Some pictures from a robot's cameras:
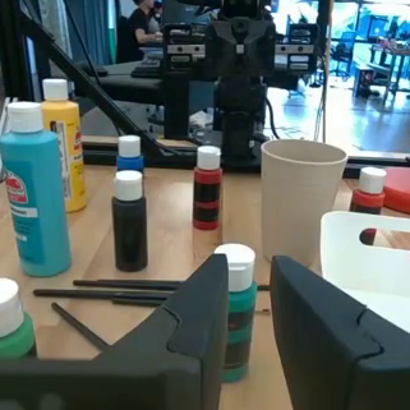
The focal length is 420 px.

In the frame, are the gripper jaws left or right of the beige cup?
Left

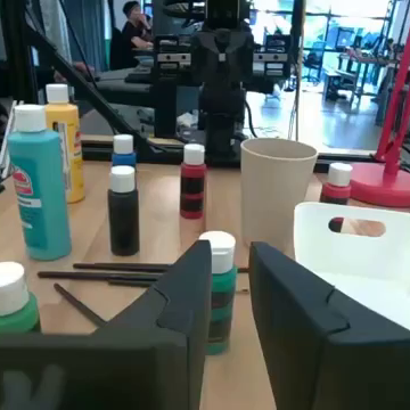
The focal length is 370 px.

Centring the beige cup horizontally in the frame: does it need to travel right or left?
Left

